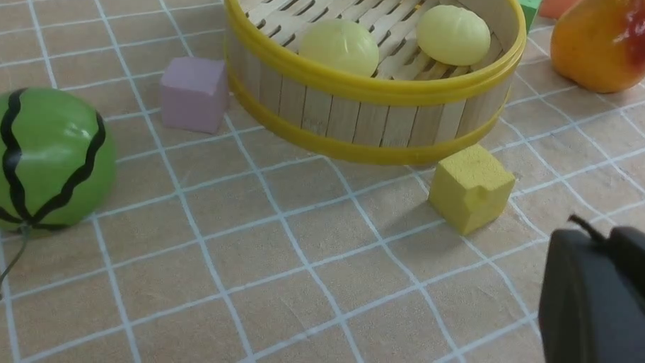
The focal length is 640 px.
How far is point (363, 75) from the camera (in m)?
0.427
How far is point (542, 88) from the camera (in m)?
0.532
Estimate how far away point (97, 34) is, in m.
0.500
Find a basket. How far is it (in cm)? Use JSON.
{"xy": [374, 87], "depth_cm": 39.2}
